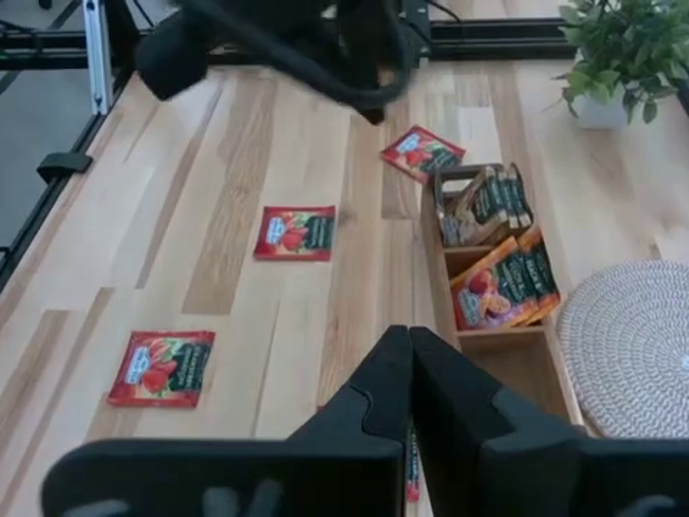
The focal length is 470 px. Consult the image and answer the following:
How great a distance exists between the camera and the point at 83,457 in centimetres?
3.7

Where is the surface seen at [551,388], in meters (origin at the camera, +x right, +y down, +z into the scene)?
(0.148, 0.093, 0.326)

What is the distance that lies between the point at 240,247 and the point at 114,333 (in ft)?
0.44

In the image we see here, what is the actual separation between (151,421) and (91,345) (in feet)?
0.32

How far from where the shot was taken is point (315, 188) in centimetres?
50.6

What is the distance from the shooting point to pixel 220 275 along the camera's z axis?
17.57 inches

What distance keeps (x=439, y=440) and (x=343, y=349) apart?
0.32m

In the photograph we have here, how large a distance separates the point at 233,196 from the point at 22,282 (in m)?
0.22

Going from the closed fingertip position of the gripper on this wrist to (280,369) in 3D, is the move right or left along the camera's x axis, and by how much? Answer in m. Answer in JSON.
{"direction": "left", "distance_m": 0.067}

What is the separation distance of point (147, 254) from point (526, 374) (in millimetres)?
366

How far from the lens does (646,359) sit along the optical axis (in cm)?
35.3

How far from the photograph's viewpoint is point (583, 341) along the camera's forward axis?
14.47 inches

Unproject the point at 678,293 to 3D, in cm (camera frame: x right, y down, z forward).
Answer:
(28.5, 3.0, 38.5)

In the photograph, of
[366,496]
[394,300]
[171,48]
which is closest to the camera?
[366,496]

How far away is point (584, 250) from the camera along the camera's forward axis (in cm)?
42.9

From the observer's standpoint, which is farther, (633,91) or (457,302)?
(633,91)

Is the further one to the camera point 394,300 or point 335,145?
point 335,145

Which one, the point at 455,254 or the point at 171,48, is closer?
the point at 171,48

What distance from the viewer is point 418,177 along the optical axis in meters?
0.50

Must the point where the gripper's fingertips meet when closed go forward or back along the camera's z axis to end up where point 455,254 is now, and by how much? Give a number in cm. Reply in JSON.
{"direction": "forward", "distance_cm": 27.5}

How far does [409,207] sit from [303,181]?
12.1cm

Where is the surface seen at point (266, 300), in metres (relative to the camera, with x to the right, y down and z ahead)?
(-0.070, 0.038, 0.424)

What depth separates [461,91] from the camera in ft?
1.94

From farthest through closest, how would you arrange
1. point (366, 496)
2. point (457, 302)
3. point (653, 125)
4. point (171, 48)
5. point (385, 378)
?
point (653, 125), point (457, 302), point (171, 48), point (385, 378), point (366, 496)

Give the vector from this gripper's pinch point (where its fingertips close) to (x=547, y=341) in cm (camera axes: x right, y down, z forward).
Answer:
(13.1, 4.0, 22.0)

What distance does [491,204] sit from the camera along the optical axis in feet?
1.26

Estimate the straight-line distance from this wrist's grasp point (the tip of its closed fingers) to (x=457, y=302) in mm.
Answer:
284
